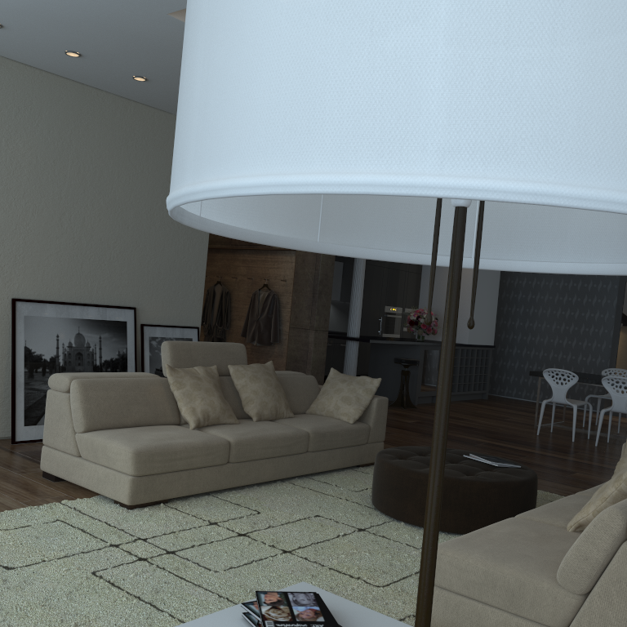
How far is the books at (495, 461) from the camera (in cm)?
480.7
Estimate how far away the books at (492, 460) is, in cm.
481.4
